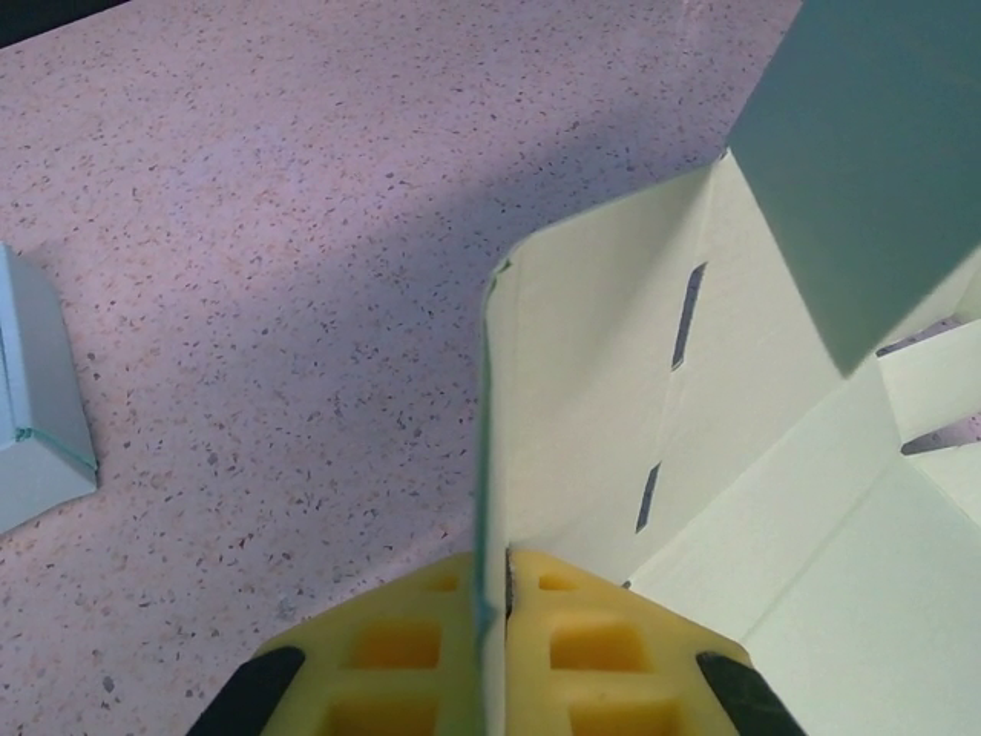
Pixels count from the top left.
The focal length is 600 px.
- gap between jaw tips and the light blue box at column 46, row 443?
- I estimate 20.3 cm.
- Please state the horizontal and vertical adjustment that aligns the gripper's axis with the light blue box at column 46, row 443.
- Move the gripper 16.4 cm left and 4.9 cm down.
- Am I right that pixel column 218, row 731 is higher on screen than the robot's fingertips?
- No.
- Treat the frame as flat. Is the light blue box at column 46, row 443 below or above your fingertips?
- The light blue box at column 46, row 443 appears above the fingertips in the frame.
